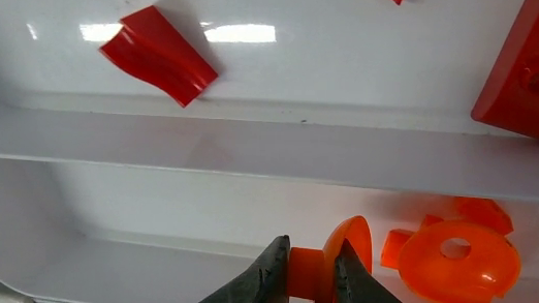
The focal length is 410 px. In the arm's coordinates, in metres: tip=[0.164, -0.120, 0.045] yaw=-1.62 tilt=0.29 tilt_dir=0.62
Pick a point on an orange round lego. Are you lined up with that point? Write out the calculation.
Orange round lego: at (325, 278)
Spot straight below the gripper: (311, 245)
Gap right in the image ≈ 0.010 m
Gap up in the image ≈ 0.007 m, ignoring height (the point only appears below the landing spot because of the viewpoint)
Image right, in the arm's axes = (cos(yaw), sin(yaw)) = (cos(-1.62), sin(-1.62)) = (-0.049, -0.999)
Image up, in the arm's axes = (-sin(yaw), cos(yaw)) = (0.999, -0.049)
Move = gap right × image right + gap up × image up = 0.010 × (-0.049, -0.999) + 0.007 × (0.999, -0.049) = (0.007, -0.010) m
Goal = tip + move = (0.164, -0.120) + (0.007, -0.010) = (0.171, -0.130) m
Length of the move = √(0.007² + (-0.010)²) = 0.012 m
Lined up (within 0.02 m)? 0.012 < 0.02, so yes
